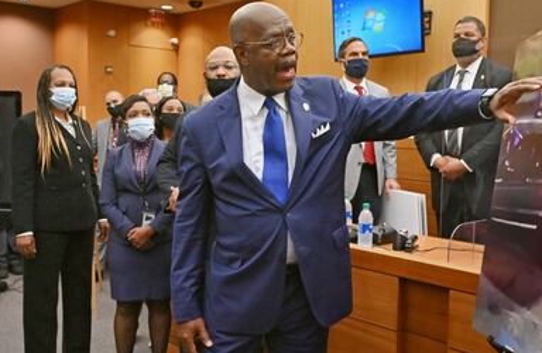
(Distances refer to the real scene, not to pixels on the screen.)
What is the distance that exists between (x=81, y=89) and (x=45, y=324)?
5.75 meters

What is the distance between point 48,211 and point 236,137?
168 centimetres

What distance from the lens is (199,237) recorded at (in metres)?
1.75

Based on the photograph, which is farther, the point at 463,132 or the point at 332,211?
the point at 463,132

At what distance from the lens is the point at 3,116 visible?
428 centimetres

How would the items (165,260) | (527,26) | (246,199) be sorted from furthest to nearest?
(527,26) → (165,260) → (246,199)

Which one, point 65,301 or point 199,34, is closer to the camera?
point 65,301

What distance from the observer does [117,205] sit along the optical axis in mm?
2974

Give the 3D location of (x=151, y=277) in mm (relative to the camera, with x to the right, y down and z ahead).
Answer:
(-547, 464, 2866)

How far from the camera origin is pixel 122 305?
294cm

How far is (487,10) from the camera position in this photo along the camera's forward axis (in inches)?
202

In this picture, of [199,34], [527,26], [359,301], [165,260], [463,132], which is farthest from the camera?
[199,34]

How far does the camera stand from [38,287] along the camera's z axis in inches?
120

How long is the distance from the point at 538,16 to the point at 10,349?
4476mm

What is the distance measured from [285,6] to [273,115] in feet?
18.0

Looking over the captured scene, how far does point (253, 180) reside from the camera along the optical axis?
1.62 m

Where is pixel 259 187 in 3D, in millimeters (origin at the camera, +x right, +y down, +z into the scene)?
(-31, 28, 1624)

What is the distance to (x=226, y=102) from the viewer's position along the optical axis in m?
1.71

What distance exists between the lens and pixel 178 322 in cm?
174

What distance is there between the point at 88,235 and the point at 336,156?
1.90m

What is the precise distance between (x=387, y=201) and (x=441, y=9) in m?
3.19

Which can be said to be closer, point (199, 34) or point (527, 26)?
point (527, 26)

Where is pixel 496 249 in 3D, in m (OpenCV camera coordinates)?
(0.58, 0.19, 1.57)
